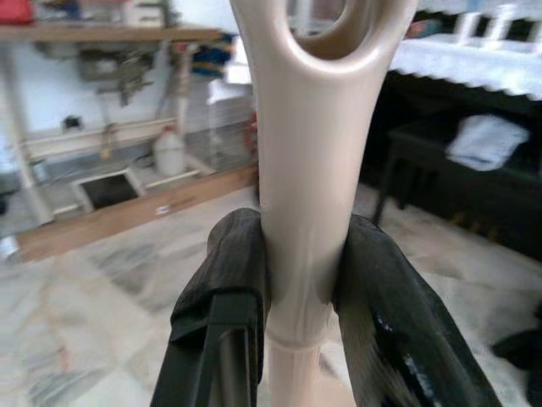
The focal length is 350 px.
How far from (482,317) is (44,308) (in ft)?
4.11

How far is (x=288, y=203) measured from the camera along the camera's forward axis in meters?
0.07

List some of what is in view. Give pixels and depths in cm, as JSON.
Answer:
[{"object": "broom handle", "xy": [310, 160], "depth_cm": 6.6}]

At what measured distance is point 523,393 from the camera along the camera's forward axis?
83.2 cm

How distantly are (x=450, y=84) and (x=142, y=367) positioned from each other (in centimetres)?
114.4

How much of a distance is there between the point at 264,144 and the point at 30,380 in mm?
1034

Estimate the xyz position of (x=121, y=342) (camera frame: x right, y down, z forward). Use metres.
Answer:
(-0.388, 0.364, 0.893)

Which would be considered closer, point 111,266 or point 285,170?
point 285,170

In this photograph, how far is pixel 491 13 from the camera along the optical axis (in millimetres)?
1040

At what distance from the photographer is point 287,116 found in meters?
0.06

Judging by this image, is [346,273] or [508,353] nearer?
[346,273]

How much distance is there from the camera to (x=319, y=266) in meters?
0.08

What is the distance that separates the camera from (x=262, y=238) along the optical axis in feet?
0.28

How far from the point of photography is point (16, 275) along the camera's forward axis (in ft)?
3.42

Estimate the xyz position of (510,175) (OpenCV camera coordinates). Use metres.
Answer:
(0.630, -0.069, 0.909)

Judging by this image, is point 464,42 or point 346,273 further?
point 464,42

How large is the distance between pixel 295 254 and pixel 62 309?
109.2 cm

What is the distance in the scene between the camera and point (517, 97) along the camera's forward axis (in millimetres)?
915
